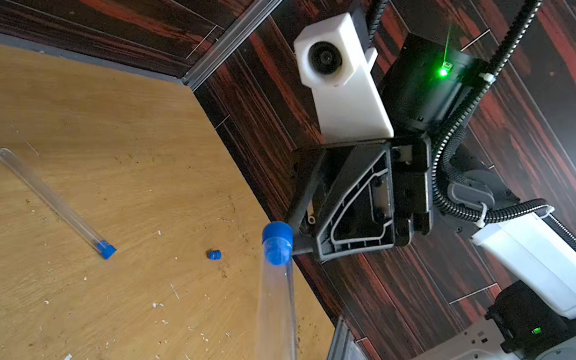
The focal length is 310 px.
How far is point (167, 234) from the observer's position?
48.4 cm

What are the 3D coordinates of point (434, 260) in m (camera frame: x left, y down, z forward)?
(-0.342, 0.181, 0.750)

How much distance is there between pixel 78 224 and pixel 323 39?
352mm

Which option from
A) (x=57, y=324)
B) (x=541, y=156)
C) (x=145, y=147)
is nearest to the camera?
(x=57, y=324)

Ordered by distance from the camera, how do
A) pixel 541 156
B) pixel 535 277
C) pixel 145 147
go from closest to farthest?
pixel 535 277, pixel 145 147, pixel 541 156

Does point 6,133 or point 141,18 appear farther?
point 141,18

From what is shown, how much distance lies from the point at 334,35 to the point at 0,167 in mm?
378

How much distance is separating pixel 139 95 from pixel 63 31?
0.158 metres

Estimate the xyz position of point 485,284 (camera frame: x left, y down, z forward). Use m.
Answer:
(-0.445, 0.226, 0.726)

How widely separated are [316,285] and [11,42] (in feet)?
2.525

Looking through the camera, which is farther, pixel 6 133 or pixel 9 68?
pixel 9 68

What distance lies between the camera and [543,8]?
63.1 cm

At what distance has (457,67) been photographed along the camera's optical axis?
24.2cm

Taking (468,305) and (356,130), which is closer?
(356,130)

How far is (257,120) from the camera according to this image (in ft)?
2.695

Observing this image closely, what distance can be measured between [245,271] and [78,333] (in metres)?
0.333

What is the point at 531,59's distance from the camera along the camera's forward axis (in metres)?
0.644

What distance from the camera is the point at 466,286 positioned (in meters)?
0.737

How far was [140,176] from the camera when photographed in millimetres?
507

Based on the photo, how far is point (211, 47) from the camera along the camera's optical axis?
2.632 feet

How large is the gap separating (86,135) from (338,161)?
40.9 cm

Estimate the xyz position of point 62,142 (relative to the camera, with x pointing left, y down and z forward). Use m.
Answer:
(0.308, -0.047, 0.418)

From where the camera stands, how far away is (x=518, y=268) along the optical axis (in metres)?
0.330
